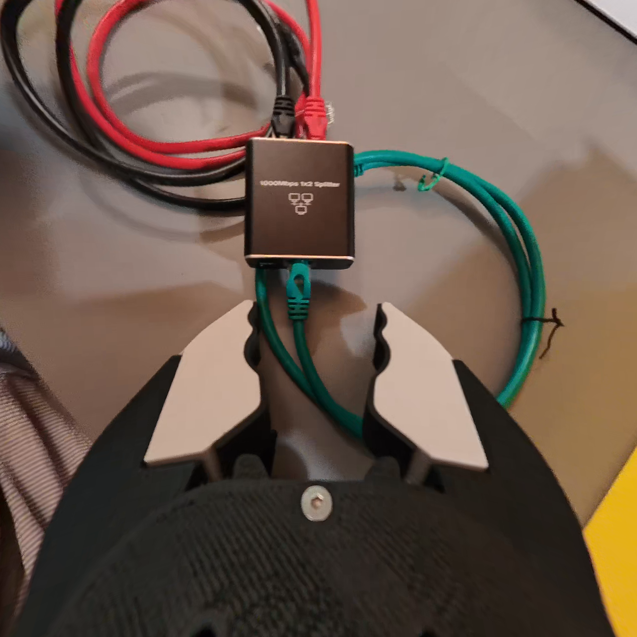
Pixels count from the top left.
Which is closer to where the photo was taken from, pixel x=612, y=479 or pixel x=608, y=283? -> Pixel x=612, y=479.
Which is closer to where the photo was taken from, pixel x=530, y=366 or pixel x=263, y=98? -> Pixel x=530, y=366.
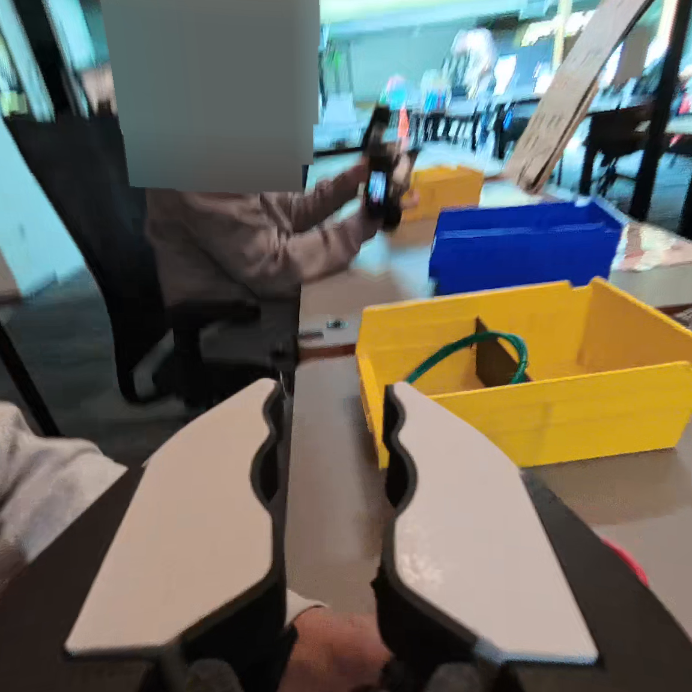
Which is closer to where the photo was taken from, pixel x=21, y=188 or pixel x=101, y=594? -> Pixel x=101, y=594.
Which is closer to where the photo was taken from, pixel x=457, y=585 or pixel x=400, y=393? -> Pixel x=457, y=585.
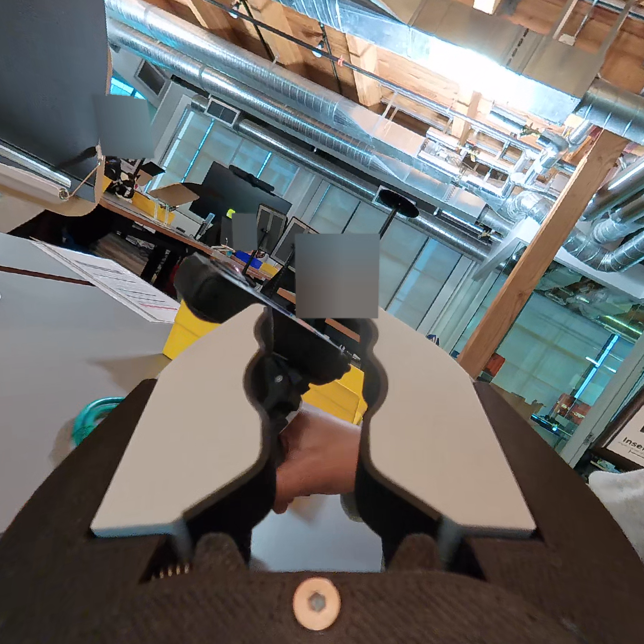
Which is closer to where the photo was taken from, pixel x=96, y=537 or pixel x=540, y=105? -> Pixel x=96, y=537.
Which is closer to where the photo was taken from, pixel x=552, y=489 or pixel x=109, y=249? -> Pixel x=552, y=489.
